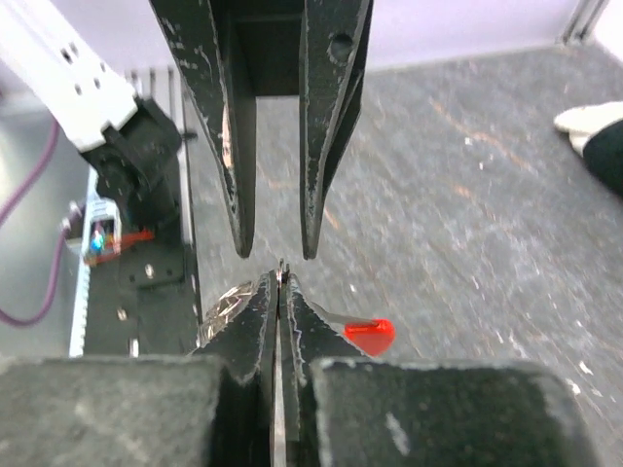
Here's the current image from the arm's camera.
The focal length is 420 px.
How far away from the viewer does pixel (608, 118) sit (m)? Return JSON.
Answer: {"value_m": 0.528}
Along the viewing direction, how far away is pixel (310, 359) (m)? Return JSON.
Answer: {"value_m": 0.076}
Camera-to-pixel (422, 21) range (m)? Return JSON.
Answer: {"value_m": 0.726}
Quick check: how far is pixel (310, 359) from pixel (608, 118) (m)? Return JSON.
Answer: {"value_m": 0.598}
Need the farther of pixel (311, 226) and pixel (371, 164) from the camera. Return JSON.
Answer: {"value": "pixel (371, 164)"}
Give me the range from the camera to pixel (617, 307). Report lengths in m. Return JSON.
Answer: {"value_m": 0.447}
Not the pixel distance, the real one: how far is pixel (617, 307) from pixel (371, 164) (m)? Return JSON.
Answer: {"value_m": 0.308}
